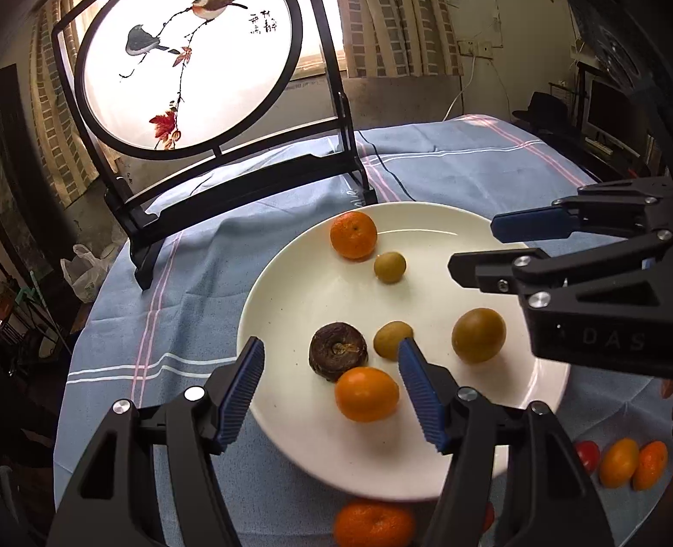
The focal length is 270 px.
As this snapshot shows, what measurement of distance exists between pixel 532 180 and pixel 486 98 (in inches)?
34.96

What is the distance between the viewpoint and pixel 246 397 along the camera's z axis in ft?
0.30

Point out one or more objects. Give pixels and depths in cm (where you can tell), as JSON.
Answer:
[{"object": "round backlit screen", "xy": [187, 66]}, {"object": "orange fruit", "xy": [366, 393], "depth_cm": 13.8}, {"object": "white plate", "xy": [299, 445], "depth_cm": 13.1}]

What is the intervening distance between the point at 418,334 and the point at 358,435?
87 mm

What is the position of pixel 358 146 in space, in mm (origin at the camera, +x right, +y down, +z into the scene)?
(41, -235, 451)

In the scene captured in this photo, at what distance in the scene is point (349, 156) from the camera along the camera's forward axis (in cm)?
33.1

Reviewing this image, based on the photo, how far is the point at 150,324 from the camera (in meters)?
0.25

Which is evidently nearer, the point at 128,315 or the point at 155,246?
the point at 128,315

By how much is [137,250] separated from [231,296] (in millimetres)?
199

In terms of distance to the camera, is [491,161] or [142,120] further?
[491,161]

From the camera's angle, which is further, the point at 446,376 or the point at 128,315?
the point at 128,315

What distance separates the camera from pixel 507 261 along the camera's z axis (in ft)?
0.31

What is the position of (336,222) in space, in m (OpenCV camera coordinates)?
(0.000, -0.047, 0.241)

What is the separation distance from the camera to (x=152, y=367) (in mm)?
210

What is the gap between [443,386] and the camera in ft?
0.26

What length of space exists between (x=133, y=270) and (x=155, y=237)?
67 millimetres

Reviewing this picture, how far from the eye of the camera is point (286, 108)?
2.756 ft

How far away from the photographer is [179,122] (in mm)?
245
